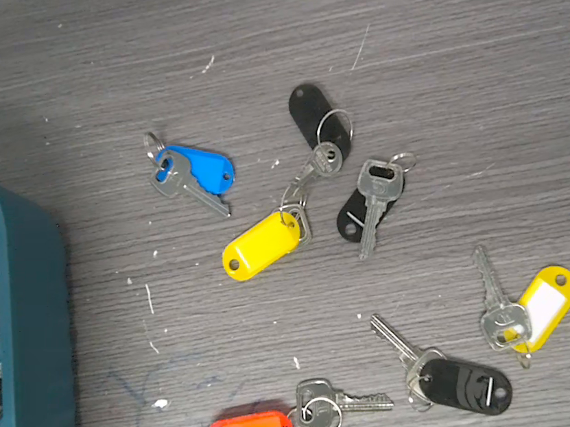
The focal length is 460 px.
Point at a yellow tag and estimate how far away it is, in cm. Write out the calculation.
Position in the image: (269, 240)
Edge pixels: (225, 269), (297, 222)
Apparent size = √((297 - 225)² + (269 - 222)²) = 86 px
Physical size ≈ 5.0 cm
Distance from the camera = focal length × physical size / apparent size = 460 × 5.0 / 86 = 26.7 cm
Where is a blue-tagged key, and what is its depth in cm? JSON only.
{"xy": [210, 165], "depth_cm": 27.3}
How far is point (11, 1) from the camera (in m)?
0.306
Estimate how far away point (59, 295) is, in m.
0.259
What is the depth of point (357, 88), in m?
0.274
